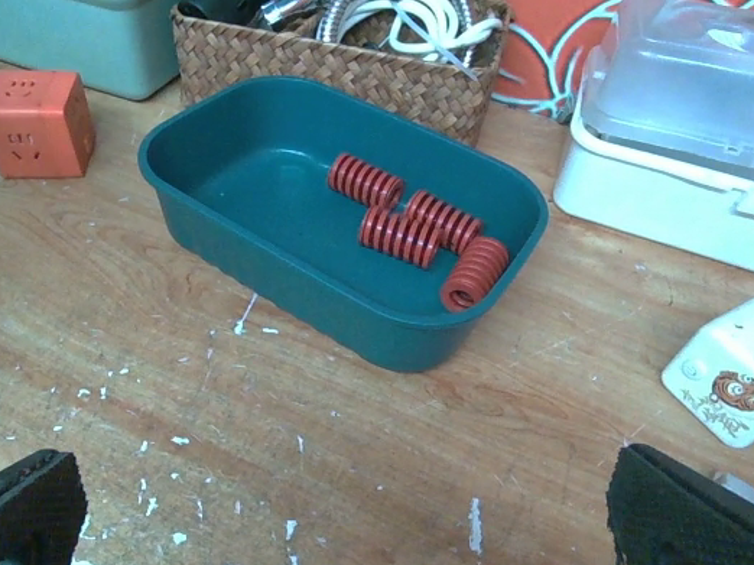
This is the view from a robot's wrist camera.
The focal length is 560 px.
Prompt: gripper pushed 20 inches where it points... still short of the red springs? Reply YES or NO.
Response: NO.

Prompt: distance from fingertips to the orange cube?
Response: 15.3 inches.

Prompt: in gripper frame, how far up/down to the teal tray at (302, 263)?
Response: Down by 2.1 inches.

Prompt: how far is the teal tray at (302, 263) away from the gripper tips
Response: 8.2 inches.

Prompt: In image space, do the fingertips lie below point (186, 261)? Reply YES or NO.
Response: YES.

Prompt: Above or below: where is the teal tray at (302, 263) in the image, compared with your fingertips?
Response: Above.

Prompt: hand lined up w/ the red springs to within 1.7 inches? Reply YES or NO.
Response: NO.

